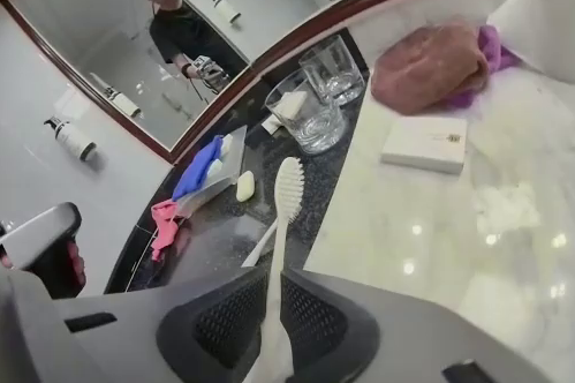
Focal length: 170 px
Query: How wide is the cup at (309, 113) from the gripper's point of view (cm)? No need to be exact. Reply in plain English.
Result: For the cup at (309, 113), the width is 7 centimetres.
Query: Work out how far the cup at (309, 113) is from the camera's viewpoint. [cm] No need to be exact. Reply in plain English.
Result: Looking through the camera, the cup at (309, 113) is about 20 centimetres away.
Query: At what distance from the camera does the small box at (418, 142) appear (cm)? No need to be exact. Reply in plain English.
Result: In this image, the depth of the small box at (418, 142) is roughly 12 centimetres.
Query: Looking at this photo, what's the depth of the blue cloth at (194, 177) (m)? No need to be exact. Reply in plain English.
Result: The estimated depth of the blue cloth at (194, 177) from the camera is 0.34 metres.
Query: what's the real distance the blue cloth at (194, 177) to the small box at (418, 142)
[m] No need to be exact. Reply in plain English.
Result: Straight-line distance, the blue cloth at (194, 177) to the small box at (418, 142): 0.36 metres.
